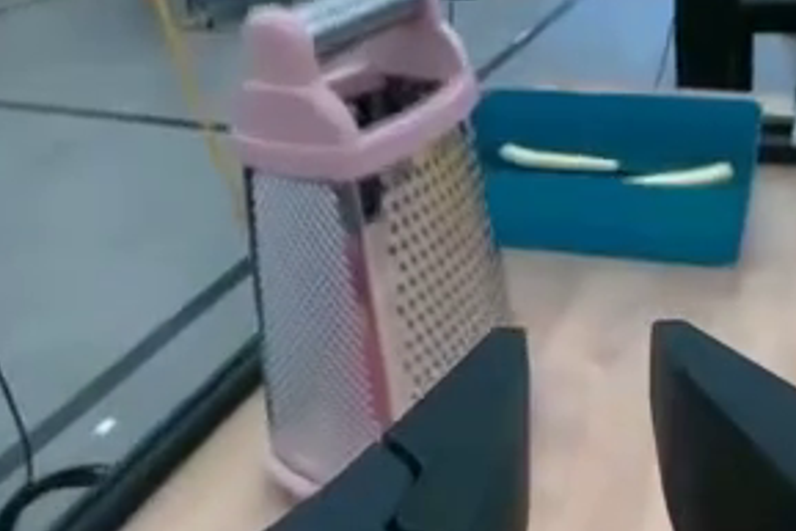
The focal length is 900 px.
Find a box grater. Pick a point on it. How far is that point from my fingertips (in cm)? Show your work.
Where the fingertips would meet: at (580, 354), depth ≈ 11.0 cm
Box grater: at (384, 290), depth ≈ 40.6 cm
Ahead = object depth - fingertip depth = 40.6 - 11.0 = 29.6 cm
Right of the fingertips ≈ -6.2 cm
Down from the fingertips ≈ 2.3 cm
Total distance = √(ahead² + right² + down²) = √(29.6² + (-6.2)² + 2.3²) = 30.3 cm
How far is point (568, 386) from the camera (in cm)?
55.2
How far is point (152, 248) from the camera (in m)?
2.656
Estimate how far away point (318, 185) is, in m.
0.382
